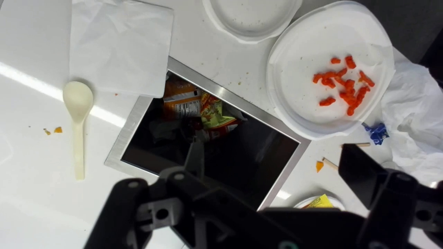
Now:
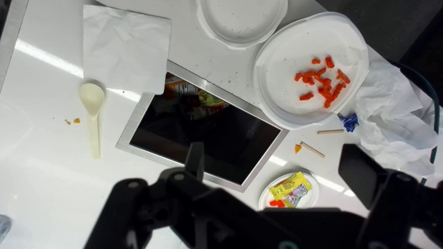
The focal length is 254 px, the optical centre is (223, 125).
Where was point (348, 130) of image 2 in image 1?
[376, 142]
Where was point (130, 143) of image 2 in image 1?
[123, 159]
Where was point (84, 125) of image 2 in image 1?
[67, 135]
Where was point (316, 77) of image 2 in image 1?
[337, 79]
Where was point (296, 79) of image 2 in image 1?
[314, 81]
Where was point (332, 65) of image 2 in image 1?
[353, 66]
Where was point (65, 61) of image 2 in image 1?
[48, 55]
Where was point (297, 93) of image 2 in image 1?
[316, 98]
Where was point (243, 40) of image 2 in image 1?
[255, 34]
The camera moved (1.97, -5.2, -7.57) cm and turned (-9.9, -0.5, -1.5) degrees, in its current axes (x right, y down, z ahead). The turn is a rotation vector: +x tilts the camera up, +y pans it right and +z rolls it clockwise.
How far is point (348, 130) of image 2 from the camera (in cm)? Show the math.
In image 1: (376, 142)
Lens distortion: small
Corrected for the turn = (376, 142) rotated by (9.9, 0.5, 1.5) degrees = (379, 102)
Parallax in x = 379 - 348 = 31 px
Pixels from centre = 379 - 223 = 156 px
Depth = (focal length · move right - pixels from centre · move ahead) / parallax = (254 · 1.97 - 156 · (-7.57)) / 31 = (500.38 - (-1180.92)) / 31 = 1681.3 / 31 = 54.2 cm
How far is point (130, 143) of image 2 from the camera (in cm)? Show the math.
In image 1: (123, 159)
Lens distortion: small
Corrected for the turn = (123, 159) rotated by (9.9, 0.5, 1.5) degrees = (126, 112)
Parallax in y = 112 - 143 = -31 px
Pixels from centre = 112 - 125 = -13 px
Depth = (focal length · move down - pixels from centre · move ahead) / parallax = (254 · (-5.2) - (-13) · (-7.57)) / (-31) = (-1320.8 - 98.41) / (-31) = -1419.21 / (-31) = 45.8 cm
